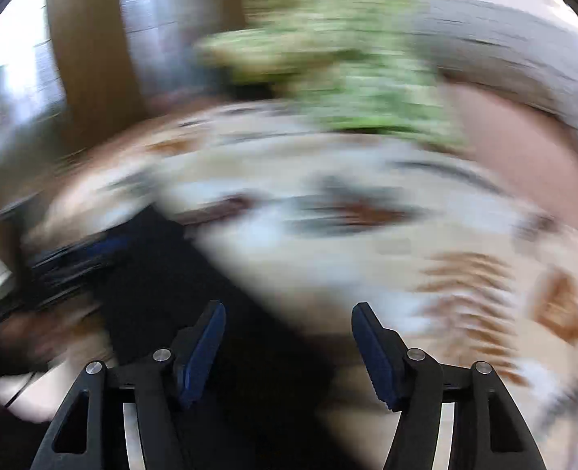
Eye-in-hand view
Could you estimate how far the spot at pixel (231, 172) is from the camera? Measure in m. 0.334
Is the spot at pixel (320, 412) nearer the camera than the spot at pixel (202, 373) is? no
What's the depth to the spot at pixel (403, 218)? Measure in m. 0.262
